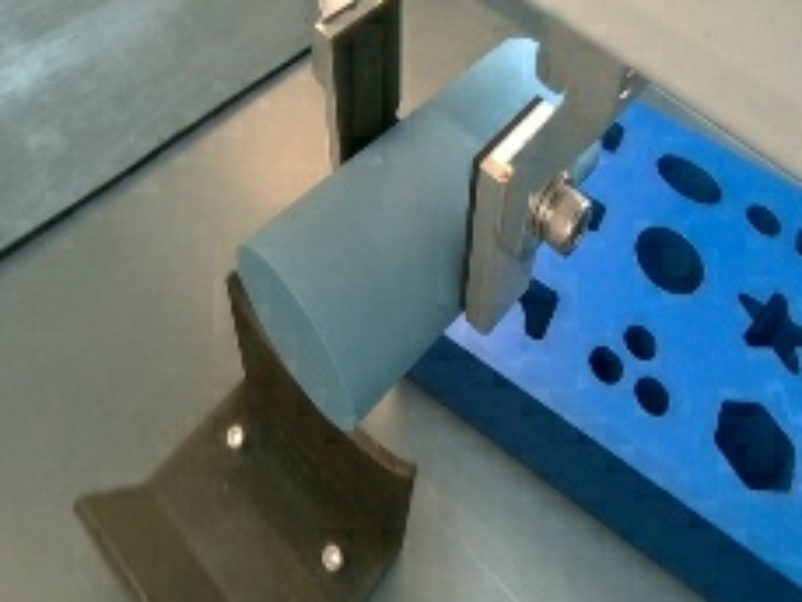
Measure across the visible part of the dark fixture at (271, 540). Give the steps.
Actual size ≈ 12.2 cm
Edges: (161, 465), (361, 601)
Size in pixels = √((361 − 161)² + (601 − 465)²) = 242 px
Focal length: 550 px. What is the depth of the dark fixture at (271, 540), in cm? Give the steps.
Distance from the camera = focal length × actual size / size in pixels = 550 × 12.2 / 242 = 27.7 cm
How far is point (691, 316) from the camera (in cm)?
31.9
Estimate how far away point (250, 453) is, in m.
0.303
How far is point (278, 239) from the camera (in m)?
0.128
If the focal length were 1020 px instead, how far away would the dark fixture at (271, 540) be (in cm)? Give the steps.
Distance from the camera = focal length × actual size / size in pixels = 1020 × 12.2 / 242 = 51.4 cm
